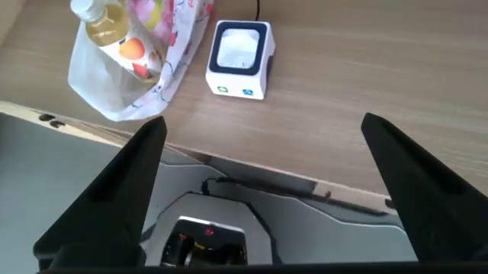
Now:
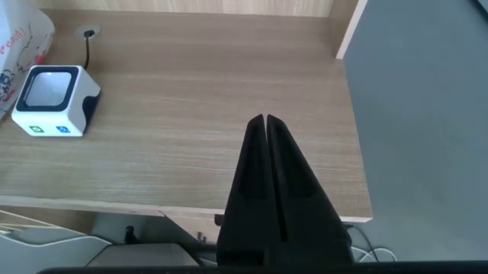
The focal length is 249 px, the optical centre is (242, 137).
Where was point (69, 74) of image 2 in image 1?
[256, 33]
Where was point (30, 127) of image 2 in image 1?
[218, 87]
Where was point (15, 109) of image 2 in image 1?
[208, 69]
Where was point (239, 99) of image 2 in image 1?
[445, 71]
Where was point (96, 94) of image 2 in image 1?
[272, 53]
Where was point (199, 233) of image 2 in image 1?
[328, 192]
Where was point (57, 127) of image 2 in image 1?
[243, 90]
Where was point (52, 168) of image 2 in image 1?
[236, 129]
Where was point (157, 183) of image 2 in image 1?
[345, 162]
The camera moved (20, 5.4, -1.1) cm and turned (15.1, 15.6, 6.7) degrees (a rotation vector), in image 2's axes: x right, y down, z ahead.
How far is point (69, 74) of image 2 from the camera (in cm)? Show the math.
Match in image 1: (256, 33)
Lens distortion: small
With the camera's turn undone = (256, 33) rotated by (-15.1, -15.6, -6.7) degrees = (180, 105)
Shift in x = 180 - 69 = 111 px
Pixels from centre = 180 - 242 = -62 px
Depth = (focal length · move right - pixels from centre · move ahead) / shift = (249 · 20 - (-62) · (-1.1)) / 111 = (4980 - 68.2) / 111 = 4911.8 / 111 = 44.3 cm
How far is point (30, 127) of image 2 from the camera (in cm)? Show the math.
Match in image 1: (218, 87)
Lens distortion: small
With the camera's turn undone = (218, 87) rotated by (-15.1, -15.6, -6.7) degrees = (145, 160)
Shift in x = 145 - 30 = 115 px
Pixels from centre = 145 - 242 = -97 px
Depth = (focal length · move right - pixels from centre · move ahead) / shift = (249 · 20 - (-97) · (-1.1)) / 115 = (4980 - 106.7) / 115 = 4873.3 / 115 = 42.4 cm
